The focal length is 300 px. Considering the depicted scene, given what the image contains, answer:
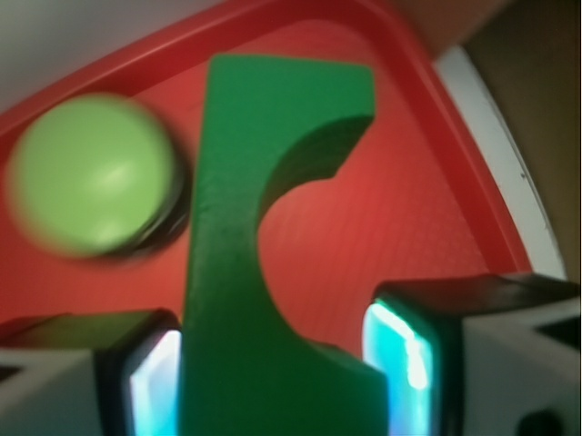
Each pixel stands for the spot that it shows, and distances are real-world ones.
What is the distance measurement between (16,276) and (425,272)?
237mm

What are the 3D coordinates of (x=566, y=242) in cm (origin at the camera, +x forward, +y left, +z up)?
(18.7, -20.0, -1.4)

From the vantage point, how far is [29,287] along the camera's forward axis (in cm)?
15.8

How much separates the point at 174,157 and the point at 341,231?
0.099 metres

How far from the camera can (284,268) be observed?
171 millimetres

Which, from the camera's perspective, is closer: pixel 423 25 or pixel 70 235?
pixel 70 235

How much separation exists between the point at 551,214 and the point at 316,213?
0.551 feet

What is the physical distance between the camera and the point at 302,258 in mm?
172

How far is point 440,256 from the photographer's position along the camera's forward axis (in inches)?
7.06

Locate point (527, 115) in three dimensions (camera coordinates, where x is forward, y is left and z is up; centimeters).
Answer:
(17.7, -16.1, 6.8)

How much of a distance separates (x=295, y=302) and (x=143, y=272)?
0.283 ft

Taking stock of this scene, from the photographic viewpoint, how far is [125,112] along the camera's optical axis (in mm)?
131

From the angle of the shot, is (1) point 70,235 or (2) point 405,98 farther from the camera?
(2) point 405,98

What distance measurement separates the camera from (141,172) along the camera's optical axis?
0.433ft

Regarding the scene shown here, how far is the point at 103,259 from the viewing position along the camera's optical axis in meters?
0.162

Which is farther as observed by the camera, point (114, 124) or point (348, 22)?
point (348, 22)

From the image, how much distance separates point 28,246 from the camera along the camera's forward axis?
158mm

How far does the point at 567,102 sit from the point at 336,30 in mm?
141

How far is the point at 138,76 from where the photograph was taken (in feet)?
0.524

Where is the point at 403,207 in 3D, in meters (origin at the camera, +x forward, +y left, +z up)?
(0.178, -0.076, 0.009)

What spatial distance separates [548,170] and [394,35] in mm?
133
